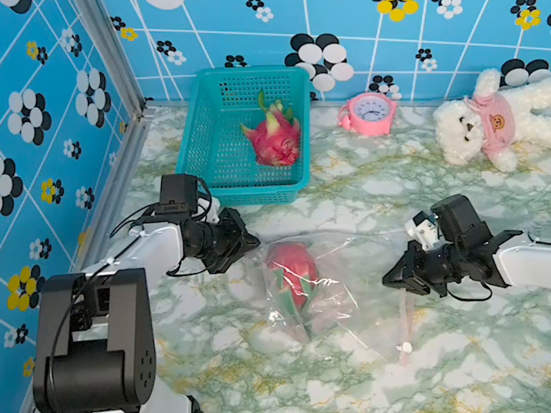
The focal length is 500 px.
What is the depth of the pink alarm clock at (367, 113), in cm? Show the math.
Edges: (338, 113), (396, 113)
Physical span ≈ 13.8 cm
Span in the image = 396 - 338 = 58 px
Distance = focal length × physical span / span in the image = 500 × 13.8 / 58 = 119.0 cm
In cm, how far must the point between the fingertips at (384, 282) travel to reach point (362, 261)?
7.4
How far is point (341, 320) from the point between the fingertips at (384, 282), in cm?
10.8
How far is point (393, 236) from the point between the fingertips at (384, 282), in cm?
11.0
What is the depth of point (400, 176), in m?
1.093
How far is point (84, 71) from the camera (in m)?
1.049
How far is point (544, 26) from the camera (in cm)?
110.2
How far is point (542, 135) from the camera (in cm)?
109.7
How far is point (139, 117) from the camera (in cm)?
123.7
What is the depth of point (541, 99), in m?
1.102
